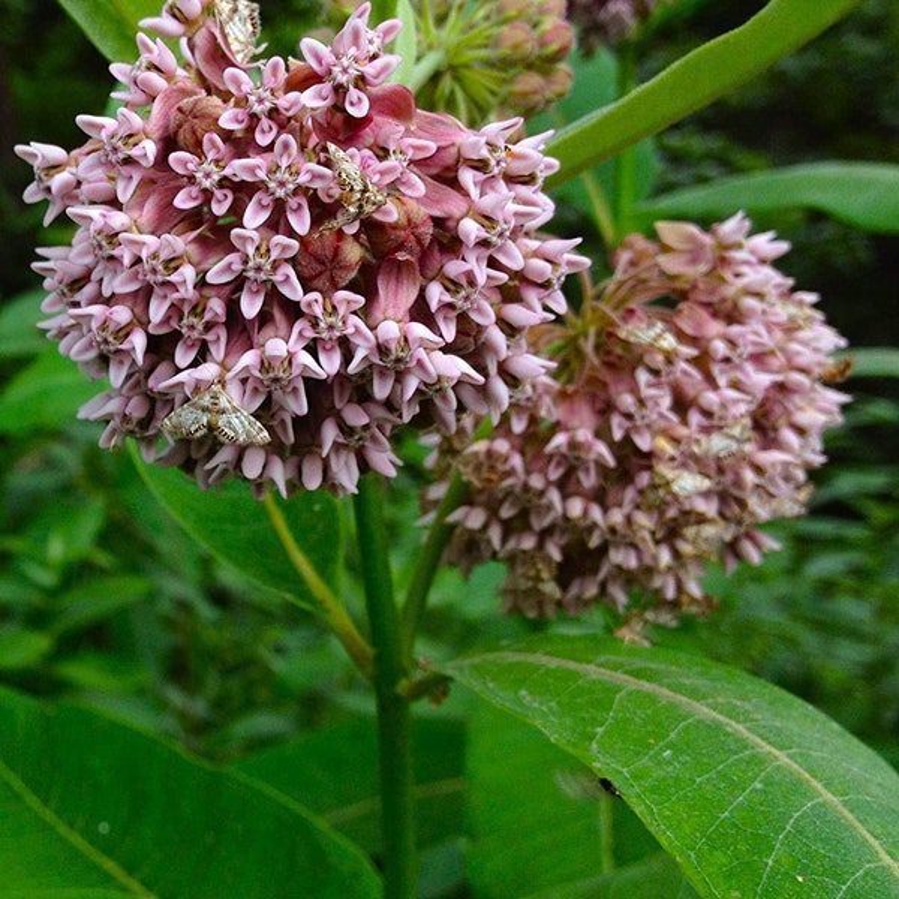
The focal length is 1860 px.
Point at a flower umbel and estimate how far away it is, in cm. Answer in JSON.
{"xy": [657, 430], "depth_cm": 28.3}
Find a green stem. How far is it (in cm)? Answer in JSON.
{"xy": [387, 695], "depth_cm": 28.6}
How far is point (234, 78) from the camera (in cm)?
23.6
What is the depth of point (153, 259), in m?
0.233
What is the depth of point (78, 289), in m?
0.244
